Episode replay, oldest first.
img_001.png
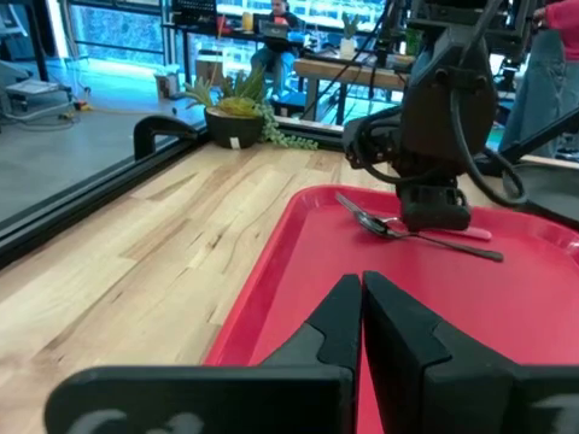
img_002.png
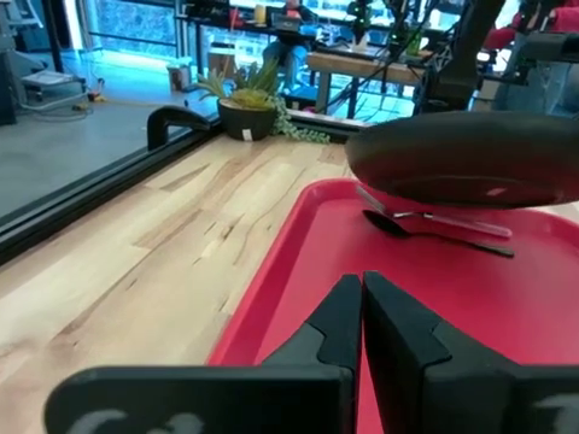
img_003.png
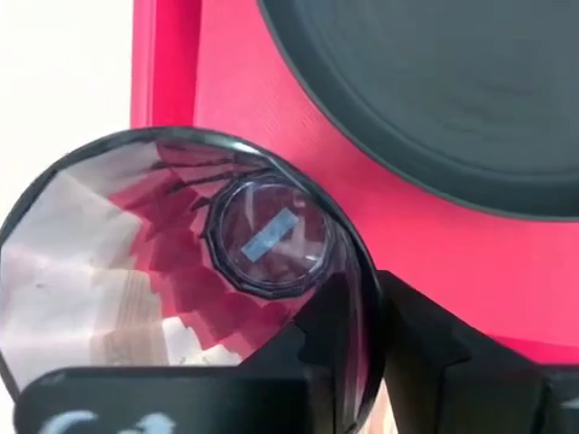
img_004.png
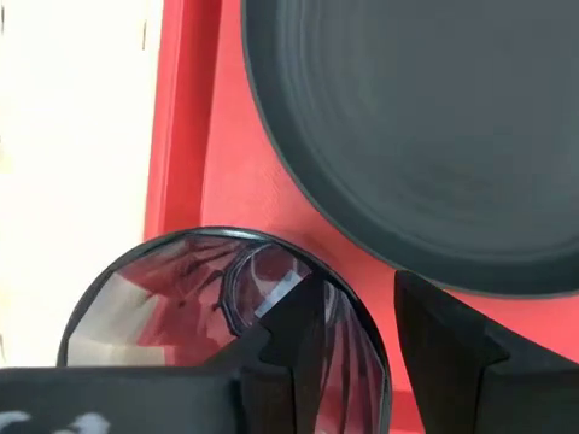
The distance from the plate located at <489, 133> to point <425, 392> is 0.5 feet.
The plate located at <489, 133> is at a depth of 0.6 feet.
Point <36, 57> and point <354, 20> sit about 0.6 feet from each other.
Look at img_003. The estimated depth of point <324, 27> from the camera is 0.5 feet.
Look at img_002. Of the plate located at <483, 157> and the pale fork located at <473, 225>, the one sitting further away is the pale fork.
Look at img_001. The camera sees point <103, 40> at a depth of 13.5 feet.
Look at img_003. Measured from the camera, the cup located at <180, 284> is 0.5 feet away.
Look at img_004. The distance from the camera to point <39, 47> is 0.7 feet.
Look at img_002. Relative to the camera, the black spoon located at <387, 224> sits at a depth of 1.4 feet.
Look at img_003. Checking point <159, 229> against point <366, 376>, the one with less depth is point <366, 376>.
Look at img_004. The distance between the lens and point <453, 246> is 0.6 feet.
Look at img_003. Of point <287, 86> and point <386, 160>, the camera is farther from point <287, 86>.
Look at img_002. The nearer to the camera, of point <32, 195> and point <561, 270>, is point <561, 270>.
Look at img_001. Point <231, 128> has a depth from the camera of 2.1 feet.
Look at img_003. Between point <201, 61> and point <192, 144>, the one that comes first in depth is point <192, 144>.
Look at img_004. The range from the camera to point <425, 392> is 0.3 feet.
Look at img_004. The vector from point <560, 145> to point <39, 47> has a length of 0.9 feet.
